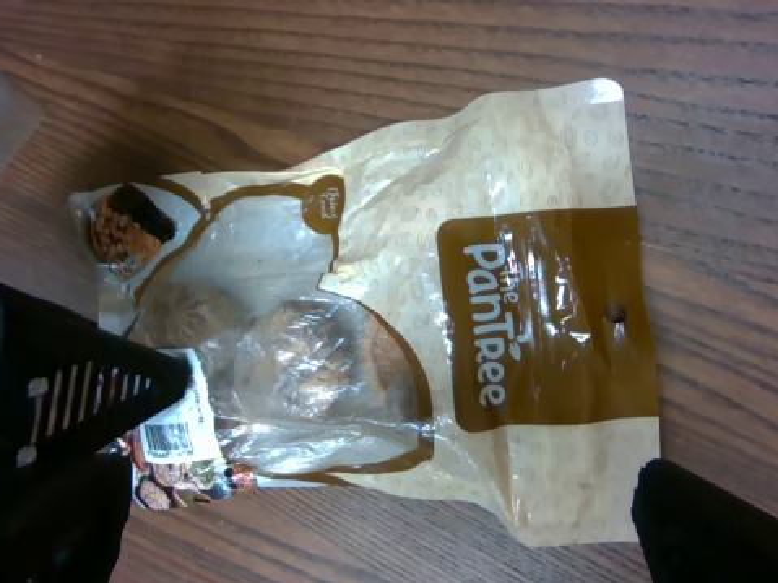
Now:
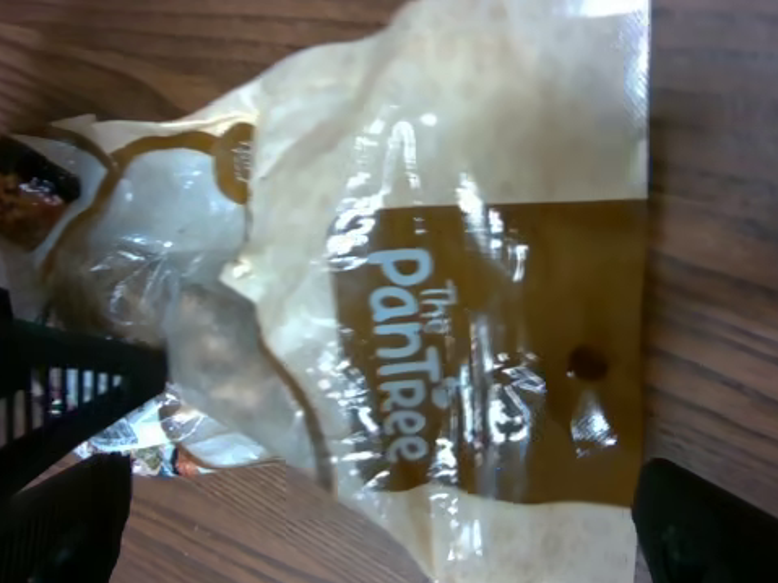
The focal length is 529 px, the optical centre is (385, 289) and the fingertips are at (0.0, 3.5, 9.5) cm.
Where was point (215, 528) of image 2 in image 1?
[240, 521]
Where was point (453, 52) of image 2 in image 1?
[513, 122]
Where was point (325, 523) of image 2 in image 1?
[351, 510]
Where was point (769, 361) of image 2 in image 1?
[715, 364]
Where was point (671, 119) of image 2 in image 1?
[647, 189]
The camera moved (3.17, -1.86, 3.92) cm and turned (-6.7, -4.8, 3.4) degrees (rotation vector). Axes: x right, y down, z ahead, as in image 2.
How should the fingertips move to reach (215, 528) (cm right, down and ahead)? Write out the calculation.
Same point in image 1: (240, 521)
Lens distortion: small
Without the rotation = (240, 521) rotated by (6.7, 4.8, -3.4) degrees = (303, 454)
Parallax in x = 303 − 215 = 88 px
Pixels from centre = 303 − 385 = -82 px
Depth = (focal length × move right − pixels from centre × move ahead) ÷ parallax = (529 × 3.17 − (-82) × 3.92) ÷ 88 = (1676.93 − (-321.44)) ÷ 88 = 1998.37 ÷ 88 = 22.7 cm
Right of the camera ≈ -7.4 cm
Down from the camera ≈ 10.4 cm
Offset = (right, down, depth) − fingertips = (-7.4, 10.4, 22.7) − (0.0, 3.5, 9.5) = (-7.4, 6.9, 13.2) cm
Between the fingers? no
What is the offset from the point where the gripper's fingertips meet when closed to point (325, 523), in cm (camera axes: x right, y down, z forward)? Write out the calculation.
Same point in image 1: (351, 510)
Lens distortion: small
Without the rotation = (351, 510) rotated by (6.7, 4.8, -3.4) degrees = (407, 441)
Parallax in x = 407 − 325 = 82 px
Pixels from centre = 407 − 385 = 22 px
Depth = (focal length × move right − pixels from centre × move ahead) ÷ parallax = (529 × 3.17 − 22 × 3.92) ÷ 82 = (1676.93 − 86.24) ÷ 82 = 1590.69 ÷ 82 = 19.4 cm
Right of the camera = (x − centre x) × depth ÷ focal length = (325 − 385) × 19.4 ÷ 529 = -2.2 cm
Down from the camera = (y − centre y) × depth ÷ focal length = (523 − 289) × 19.4 ÷ 529 = 8.6 cm
Offset = (right, down, depth) − fingertips = (-2.2, 8.6, 19.4) − (0.0, 3.5, 9.5) = (-2.2, 5.1, 9.9) cm
Between the fingers? no
